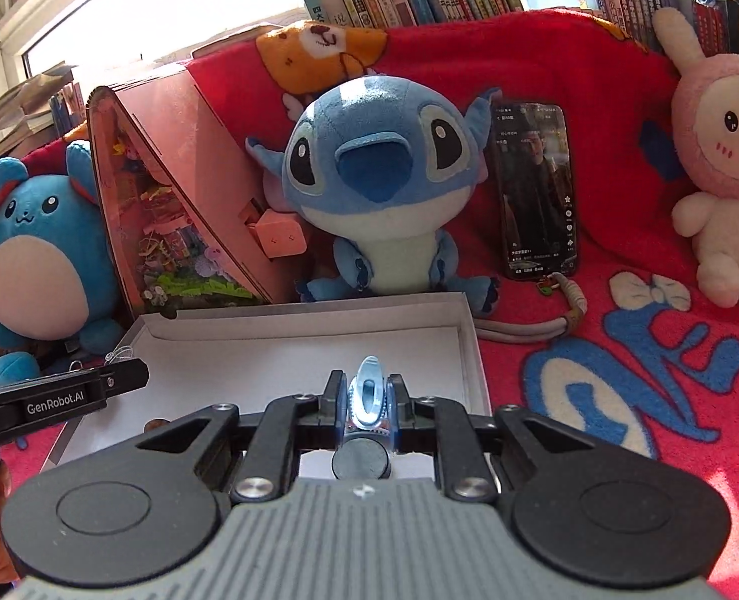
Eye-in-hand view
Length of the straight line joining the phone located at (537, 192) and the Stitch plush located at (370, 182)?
6.7 inches or so.
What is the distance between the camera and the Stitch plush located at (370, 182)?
It's roughly 8.8 inches from the lens.
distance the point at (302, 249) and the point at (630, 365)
Straight line: 10.6 inches.
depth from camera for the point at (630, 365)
8.6 inches, roughly.
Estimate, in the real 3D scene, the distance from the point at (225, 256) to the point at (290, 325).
About 3.0 inches apart.
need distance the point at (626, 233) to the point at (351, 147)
roughly 11.0 inches
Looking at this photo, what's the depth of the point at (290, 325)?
Roughly 11.5 inches.
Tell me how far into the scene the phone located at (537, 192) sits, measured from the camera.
The camera is 11.8 inches from the phone located at (537, 192).
